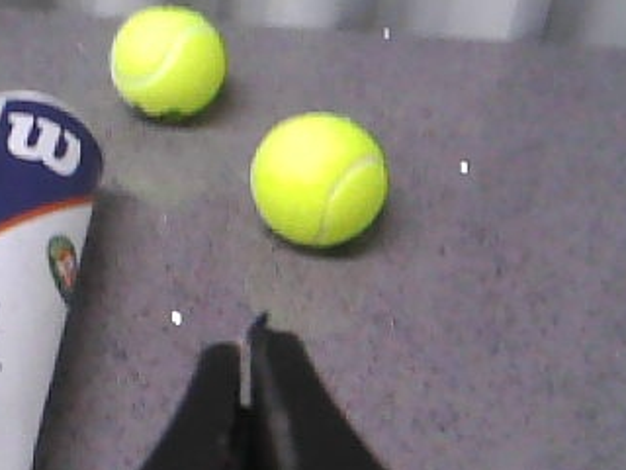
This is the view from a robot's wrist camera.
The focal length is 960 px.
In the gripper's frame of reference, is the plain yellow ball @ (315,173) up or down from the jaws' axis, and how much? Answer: Down 100 mm.
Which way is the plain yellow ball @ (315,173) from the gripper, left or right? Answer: Right.
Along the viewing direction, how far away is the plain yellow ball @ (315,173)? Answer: 453 mm.
